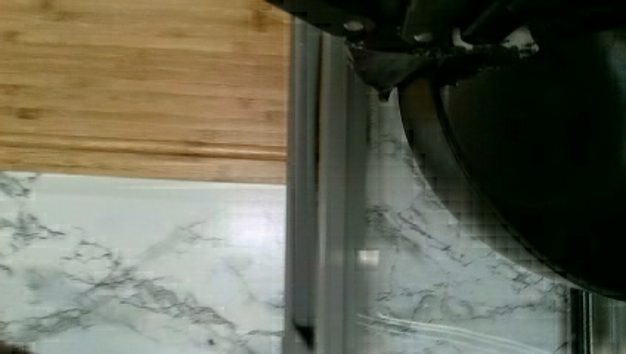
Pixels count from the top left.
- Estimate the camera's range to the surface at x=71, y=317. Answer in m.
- 0.298m
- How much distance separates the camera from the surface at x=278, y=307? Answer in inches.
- 11.7in
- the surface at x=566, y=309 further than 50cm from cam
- no
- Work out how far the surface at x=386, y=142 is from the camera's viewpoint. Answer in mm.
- 307mm
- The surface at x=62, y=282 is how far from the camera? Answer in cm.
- 30.0cm
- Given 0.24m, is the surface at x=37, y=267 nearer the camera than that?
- no
